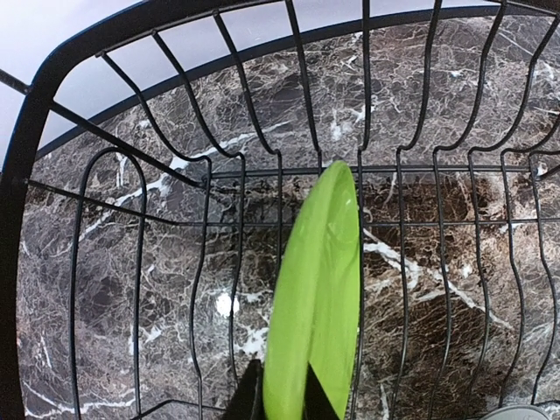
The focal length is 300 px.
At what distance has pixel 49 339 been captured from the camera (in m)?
0.256

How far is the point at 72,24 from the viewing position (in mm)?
190

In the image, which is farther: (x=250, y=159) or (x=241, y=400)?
(x=250, y=159)

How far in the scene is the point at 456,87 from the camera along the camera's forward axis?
20.6 centimetres

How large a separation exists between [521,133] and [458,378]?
199mm

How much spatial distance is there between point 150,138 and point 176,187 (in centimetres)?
6.3

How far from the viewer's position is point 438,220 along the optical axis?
0.626ft

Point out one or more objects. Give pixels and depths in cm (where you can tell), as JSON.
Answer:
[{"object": "lime-green plate", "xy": [319, 280]}, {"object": "dish rack", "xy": [13, 263], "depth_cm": 9.0}]

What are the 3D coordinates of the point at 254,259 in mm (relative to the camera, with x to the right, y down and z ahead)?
(-14, 35, 218)

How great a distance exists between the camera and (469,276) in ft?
0.581

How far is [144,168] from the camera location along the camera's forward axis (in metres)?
0.261

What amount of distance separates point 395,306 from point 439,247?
0.169ft

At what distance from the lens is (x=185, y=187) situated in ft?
0.802

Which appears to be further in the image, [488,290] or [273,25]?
[273,25]

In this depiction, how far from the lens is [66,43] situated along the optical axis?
90mm

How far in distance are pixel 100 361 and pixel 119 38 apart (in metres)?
0.277

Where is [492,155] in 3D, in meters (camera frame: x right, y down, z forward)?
(0.171, -0.043, 0.188)

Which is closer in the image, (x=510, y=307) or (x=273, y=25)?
(x=510, y=307)
